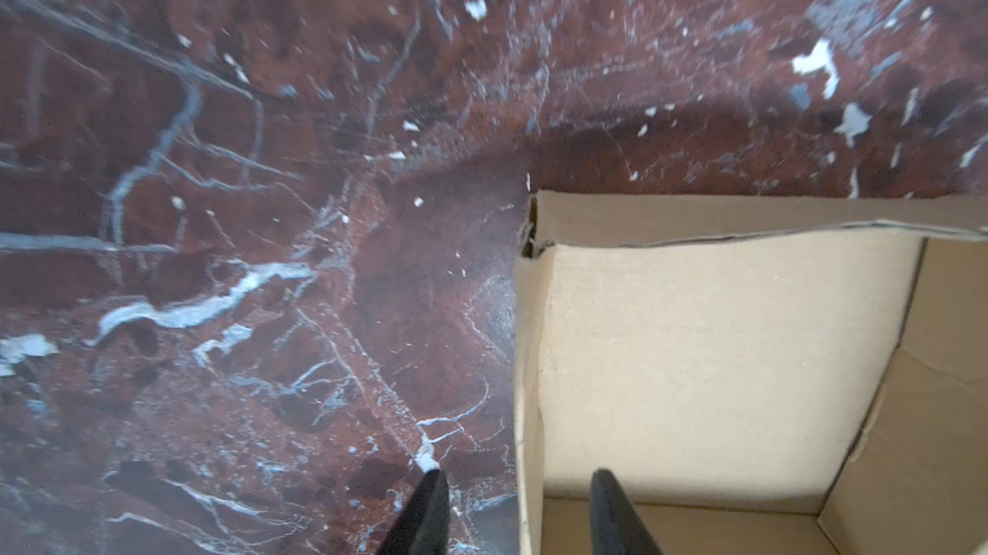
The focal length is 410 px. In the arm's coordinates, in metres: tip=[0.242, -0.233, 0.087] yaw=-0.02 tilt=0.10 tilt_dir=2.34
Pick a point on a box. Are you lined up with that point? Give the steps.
Box: pixel (823, 373)
Going straight down, the gripper lands at: (523, 405)
Offset right in the picture ~ 0.122 m
Offset up in the picture ~ -0.023 m (as if seen from straight overhead; perspective puts the point's pixel above the landing spot)
Picture right, in the arm's axes = (cos(yaw), sin(yaw)) = (cos(-0.02), sin(-0.02)) = (1.000, -0.020)
Picture up, in the arm's axes = (-sin(yaw), cos(yaw)) = (0.020, 1.000)
Move = offset right * picture right + offset up * picture up = 0.122 * (1.000, -0.020) + (-0.023) * (0.020, 1.000) = (0.122, -0.025) m
New position = tip + move = (0.242, -0.233) + (0.122, -0.025) = (0.364, -0.258) m
Distance to move = sqrt(0.122**2 + (-0.025)**2) = 0.125 m
Lined up (within 0.02 m)? 0.125 >= 0.02, so no
